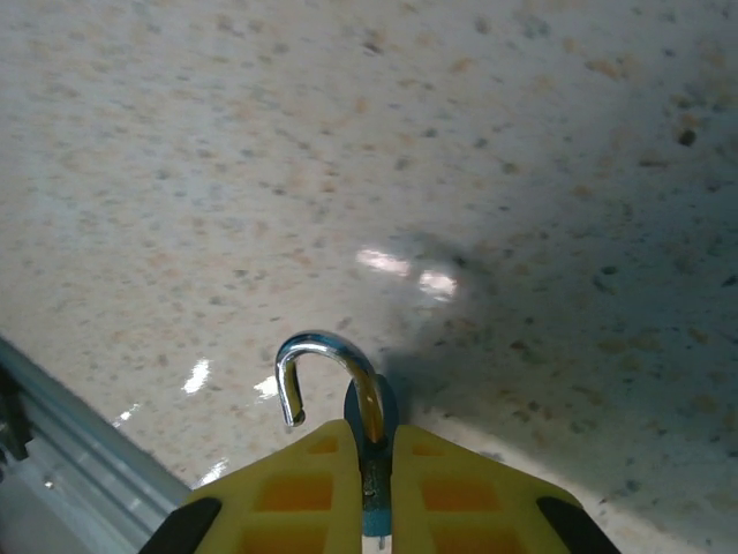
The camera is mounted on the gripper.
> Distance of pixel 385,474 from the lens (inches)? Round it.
4 in.
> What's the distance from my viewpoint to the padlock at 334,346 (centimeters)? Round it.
Approximately 9 cm.
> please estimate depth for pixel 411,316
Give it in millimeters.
Maybe 99 mm.
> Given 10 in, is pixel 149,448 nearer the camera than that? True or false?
true
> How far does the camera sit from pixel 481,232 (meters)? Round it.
Close to 0.08 m.
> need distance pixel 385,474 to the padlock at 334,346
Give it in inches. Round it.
Roughly 1 in in a straight line.
